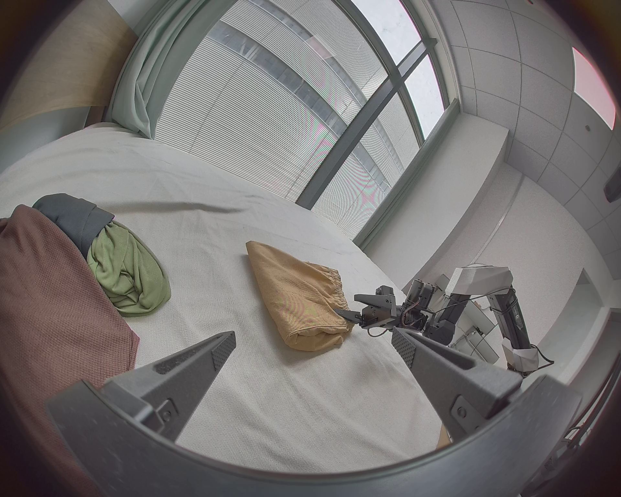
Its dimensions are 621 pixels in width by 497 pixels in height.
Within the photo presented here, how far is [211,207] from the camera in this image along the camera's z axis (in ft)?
1.443

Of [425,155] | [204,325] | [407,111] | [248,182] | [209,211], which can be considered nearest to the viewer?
[204,325]

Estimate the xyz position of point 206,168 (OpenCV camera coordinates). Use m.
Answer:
(-0.530, -0.413, 0.724)

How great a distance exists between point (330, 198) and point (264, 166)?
732mm

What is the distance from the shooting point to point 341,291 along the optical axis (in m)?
0.418

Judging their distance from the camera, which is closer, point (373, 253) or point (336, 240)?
point (336, 240)

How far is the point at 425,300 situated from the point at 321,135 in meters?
1.391

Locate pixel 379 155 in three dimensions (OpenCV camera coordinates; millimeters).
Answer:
(737, -1001, 1576)

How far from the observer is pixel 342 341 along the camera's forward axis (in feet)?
1.056

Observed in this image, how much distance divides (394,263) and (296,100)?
1.966m

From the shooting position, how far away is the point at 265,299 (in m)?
0.276

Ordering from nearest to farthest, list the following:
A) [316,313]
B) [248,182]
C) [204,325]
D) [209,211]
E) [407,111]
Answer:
[204,325]
[316,313]
[209,211]
[248,182]
[407,111]

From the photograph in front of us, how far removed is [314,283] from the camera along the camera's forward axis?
1.270ft

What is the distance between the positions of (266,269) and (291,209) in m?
0.806

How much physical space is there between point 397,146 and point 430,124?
839mm

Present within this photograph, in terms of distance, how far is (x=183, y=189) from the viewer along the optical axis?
419mm

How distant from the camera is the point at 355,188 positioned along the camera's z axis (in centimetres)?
169.6

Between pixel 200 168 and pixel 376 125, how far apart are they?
1.572 meters

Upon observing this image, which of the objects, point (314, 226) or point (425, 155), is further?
point (425, 155)

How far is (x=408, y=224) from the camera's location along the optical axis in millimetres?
1910

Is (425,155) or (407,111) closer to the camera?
(407,111)

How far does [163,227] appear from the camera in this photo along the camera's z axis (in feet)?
0.870

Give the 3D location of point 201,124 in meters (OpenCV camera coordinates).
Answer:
(-0.633, -0.722, 0.726)
